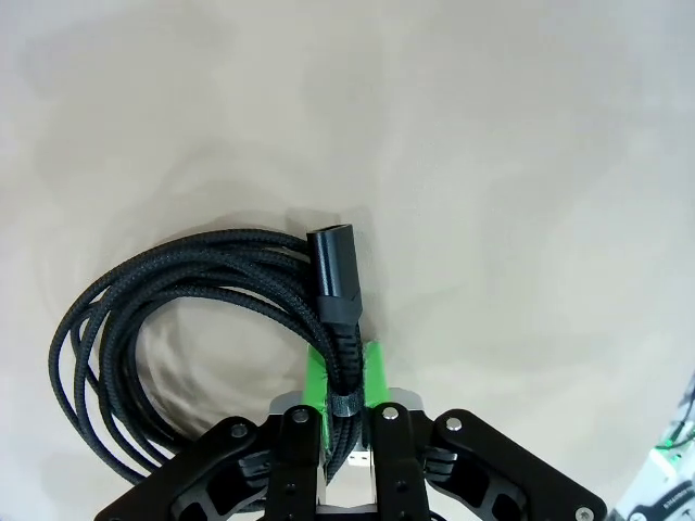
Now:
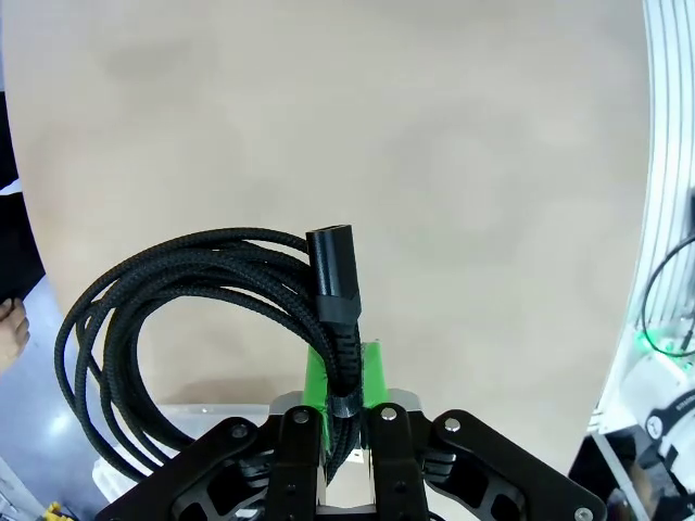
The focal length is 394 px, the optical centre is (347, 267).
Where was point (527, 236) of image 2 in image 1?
[574, 414]
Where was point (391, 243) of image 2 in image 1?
hidden
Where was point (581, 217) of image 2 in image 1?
[641, 380]
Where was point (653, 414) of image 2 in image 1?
[637, 510]
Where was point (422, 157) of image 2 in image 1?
[456, 331]
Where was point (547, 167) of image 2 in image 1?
[625, 327]
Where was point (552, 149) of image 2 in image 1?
[637, 301]
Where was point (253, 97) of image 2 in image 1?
[136, 205]
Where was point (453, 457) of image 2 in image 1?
on the gripper
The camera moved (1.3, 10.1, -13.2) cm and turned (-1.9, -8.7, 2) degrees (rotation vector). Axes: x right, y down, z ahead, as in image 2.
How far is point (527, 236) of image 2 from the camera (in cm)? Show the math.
Match in image 1: (574, 414)
Lens distortion: too large to triangulate
Depth by eye ≈ 30.5 cm
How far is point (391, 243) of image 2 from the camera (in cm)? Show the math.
Match in image 1: hidden, so can't triangulate
Depth by eye ≈ 31.1 cm
